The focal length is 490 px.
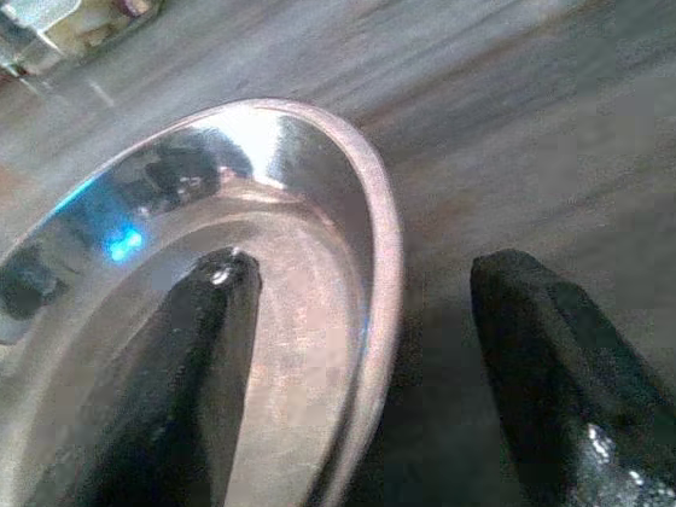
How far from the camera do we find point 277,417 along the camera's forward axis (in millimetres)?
116

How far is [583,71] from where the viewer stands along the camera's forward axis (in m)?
0.125

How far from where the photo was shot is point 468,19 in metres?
0.167

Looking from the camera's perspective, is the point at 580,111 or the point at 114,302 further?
the point at 114,302

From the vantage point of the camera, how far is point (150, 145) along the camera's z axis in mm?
168

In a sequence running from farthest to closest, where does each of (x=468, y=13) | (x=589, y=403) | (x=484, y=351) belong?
(x=468, y=13) → (x=484, y=351) → (x=589, y=403)

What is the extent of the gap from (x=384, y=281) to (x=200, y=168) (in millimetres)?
115

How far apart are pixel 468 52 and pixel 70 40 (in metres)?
0.382

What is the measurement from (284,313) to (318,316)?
0.013 metres

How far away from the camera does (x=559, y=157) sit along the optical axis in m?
0.114

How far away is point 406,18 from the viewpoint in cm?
19.0

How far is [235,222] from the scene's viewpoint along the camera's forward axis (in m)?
0.174

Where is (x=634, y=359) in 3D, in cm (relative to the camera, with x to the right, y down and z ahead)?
(4.1, 1.4, 6.6)

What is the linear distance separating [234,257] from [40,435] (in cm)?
12.1

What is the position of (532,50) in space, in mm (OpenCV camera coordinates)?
(57, -60, 140)

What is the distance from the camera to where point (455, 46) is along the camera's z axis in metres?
0.161

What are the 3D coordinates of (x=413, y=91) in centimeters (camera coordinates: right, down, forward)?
(2.4, -5.3, 15.7)

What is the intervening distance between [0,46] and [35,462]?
1.681ft

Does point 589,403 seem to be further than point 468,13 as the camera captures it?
No

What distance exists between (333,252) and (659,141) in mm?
83

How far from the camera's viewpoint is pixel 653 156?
10.1 cm

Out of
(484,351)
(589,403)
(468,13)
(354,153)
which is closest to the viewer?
(589,403)

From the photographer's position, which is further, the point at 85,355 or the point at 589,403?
the point at 85,355
